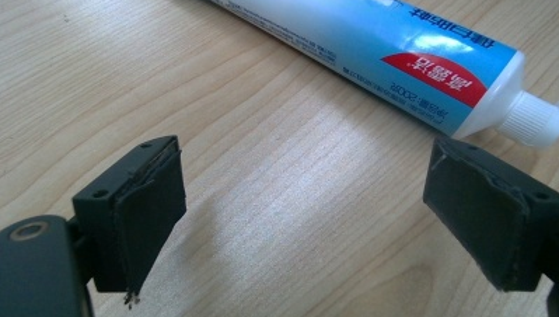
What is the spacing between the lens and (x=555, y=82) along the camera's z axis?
0.477 ft

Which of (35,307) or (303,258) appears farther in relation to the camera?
(303,258)

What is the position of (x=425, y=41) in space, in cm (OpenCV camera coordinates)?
(5.4, -4.3, 11.1)

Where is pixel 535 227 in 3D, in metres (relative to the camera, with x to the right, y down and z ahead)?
(0.054, 0.015, 0.063)

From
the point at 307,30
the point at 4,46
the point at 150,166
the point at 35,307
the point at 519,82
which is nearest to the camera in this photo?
the point at 35,307

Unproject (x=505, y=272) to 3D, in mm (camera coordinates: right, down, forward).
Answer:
(52, 26, 68)

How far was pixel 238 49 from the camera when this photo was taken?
15.6 centimetres

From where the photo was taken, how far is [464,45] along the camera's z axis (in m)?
0.106

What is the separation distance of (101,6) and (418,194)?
0.633 feet

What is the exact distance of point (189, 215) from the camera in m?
0.119

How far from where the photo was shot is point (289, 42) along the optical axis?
0.147 metres

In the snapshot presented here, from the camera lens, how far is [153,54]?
0.511ft

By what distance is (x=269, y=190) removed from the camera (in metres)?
0.123

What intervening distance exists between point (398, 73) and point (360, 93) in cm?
2.8

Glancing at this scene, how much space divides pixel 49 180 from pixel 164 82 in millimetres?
64

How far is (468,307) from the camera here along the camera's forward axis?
0.103 meters

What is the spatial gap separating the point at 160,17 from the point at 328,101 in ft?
0.346

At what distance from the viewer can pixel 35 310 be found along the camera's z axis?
47 mm

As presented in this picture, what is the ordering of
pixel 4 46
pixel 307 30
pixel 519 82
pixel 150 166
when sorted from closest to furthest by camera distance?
1. pixel 150 166
2. pixel 519 82
3. pixel 307 30
4. pixel 4 46

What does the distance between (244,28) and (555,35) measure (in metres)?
0.167

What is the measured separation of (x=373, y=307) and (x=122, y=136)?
12.2 centimetres

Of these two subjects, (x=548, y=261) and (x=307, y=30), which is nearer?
(x=548, y=261)

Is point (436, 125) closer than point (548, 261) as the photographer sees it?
No
